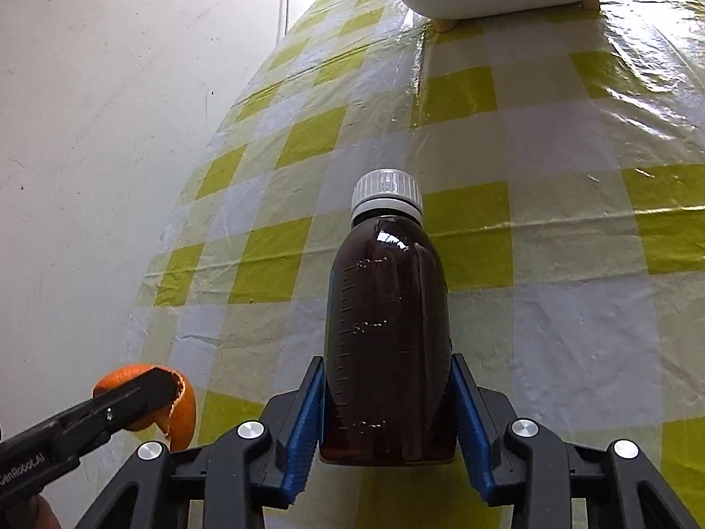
What's the depth of the brown medicine bottle in this frame? Answer: 0.103m
What's the depth of the peel in this frame? Answer: 0.141m
Could a parallel gripper set to 0.07m close around the brown medicine bottle? Yes or no? Answer: yes
how far the peel located at x=184, y=401 from the brown medicine bottle located at x=388, y=299 Answer: 0.119m
